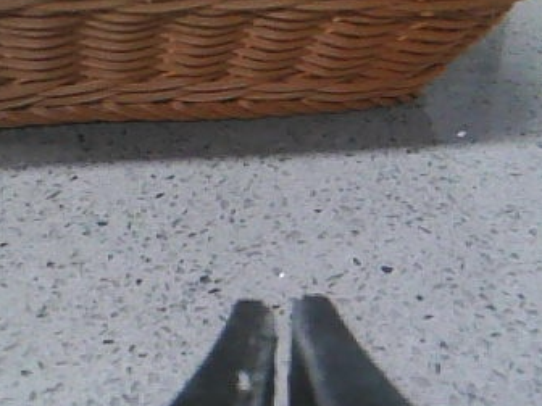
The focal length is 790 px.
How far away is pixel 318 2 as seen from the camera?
19.5 cm

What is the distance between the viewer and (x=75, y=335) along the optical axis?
0.574 ft

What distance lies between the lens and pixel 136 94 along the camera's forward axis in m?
0.225

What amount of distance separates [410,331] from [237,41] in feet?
0.281

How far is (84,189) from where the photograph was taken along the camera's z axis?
0.709ft

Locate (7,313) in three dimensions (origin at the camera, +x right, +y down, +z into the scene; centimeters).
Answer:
(-5.8, 2.4, 17.9)

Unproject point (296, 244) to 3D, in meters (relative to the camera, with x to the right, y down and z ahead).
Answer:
(0.006, 0.010, 0.202)

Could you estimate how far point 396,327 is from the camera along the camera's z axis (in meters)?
0.181

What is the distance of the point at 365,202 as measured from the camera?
21.7 cm

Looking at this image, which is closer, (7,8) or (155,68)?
(7,8)

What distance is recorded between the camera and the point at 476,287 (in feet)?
0.632

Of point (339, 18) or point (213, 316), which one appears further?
point (339, 18)

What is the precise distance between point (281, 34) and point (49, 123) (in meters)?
0.076

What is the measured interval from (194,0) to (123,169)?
5.7 cm

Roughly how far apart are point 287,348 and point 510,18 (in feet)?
0.827

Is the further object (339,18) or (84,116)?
(84,116)

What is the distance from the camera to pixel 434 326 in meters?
0.182
